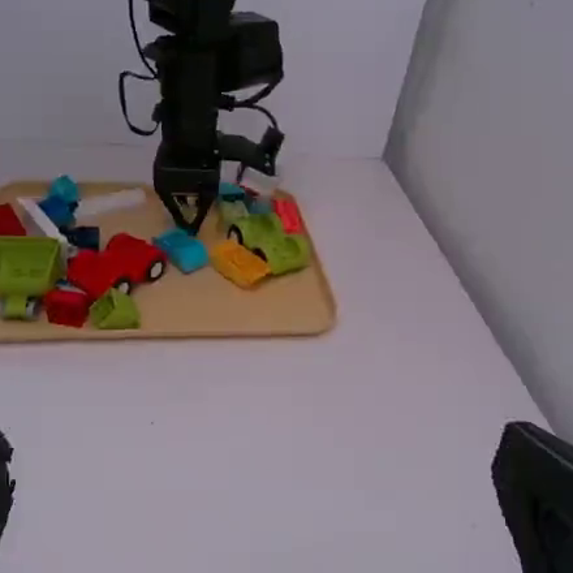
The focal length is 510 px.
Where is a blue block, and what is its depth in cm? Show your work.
Pixel: (185, 250)
Edges: (167, 233), (202, 268)
Size in pixels = √((202 − 167)² + (268 − 233)²) = 49 px
Physical size ≈ 5.7 cm
Depth = focal length × physical size ÷ size in pixels = 510 × 5.7 ÷ 49 = 59.3 cm
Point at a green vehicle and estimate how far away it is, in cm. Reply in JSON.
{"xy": [259, 233], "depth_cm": 58.5}
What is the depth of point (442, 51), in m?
0.70
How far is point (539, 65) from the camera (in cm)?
51.4
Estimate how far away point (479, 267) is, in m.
0.61
